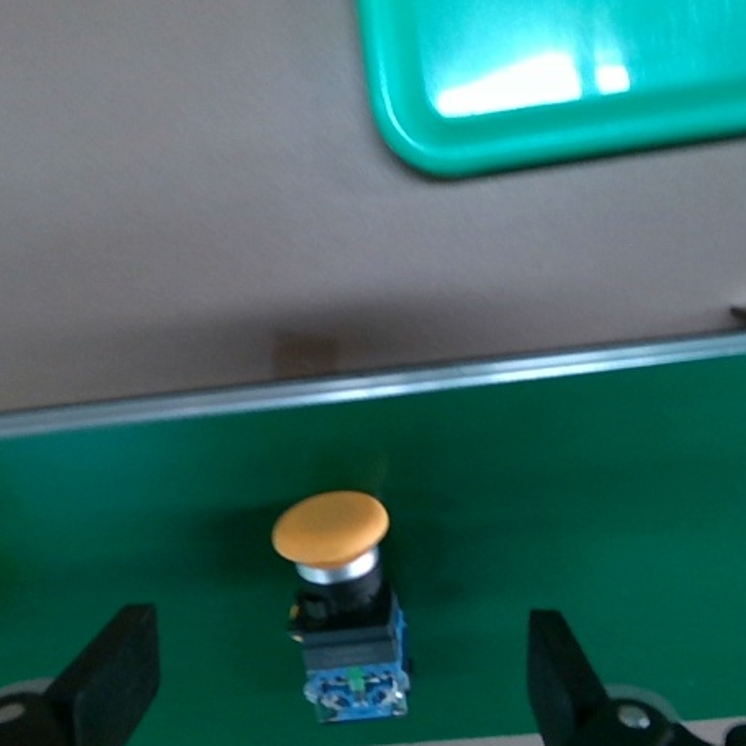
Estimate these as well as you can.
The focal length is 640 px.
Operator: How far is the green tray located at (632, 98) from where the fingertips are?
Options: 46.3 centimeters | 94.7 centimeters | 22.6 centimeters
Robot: 22.6 centimeters
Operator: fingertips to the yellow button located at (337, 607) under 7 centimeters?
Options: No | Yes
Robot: Yes
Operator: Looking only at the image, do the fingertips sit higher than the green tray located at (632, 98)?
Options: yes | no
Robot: no
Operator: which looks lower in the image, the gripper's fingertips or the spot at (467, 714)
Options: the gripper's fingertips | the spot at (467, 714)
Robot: the spot at (467, 714)
